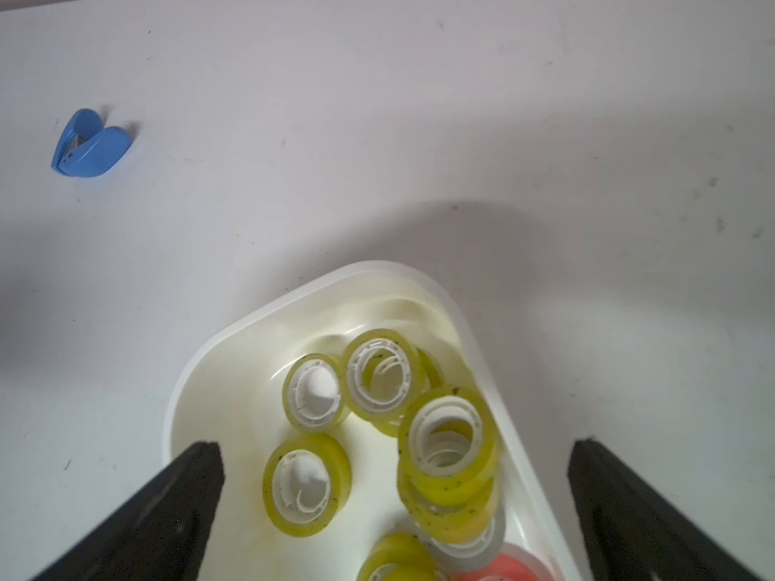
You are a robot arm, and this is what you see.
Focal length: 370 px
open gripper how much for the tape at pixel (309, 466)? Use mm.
That'd be about 52 mm.
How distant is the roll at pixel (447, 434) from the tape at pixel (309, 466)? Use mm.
96 mm
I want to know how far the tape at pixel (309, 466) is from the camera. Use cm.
It's 22.4 cm away.
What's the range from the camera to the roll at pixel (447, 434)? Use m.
Roughly 0.184 m from the viewpoint.
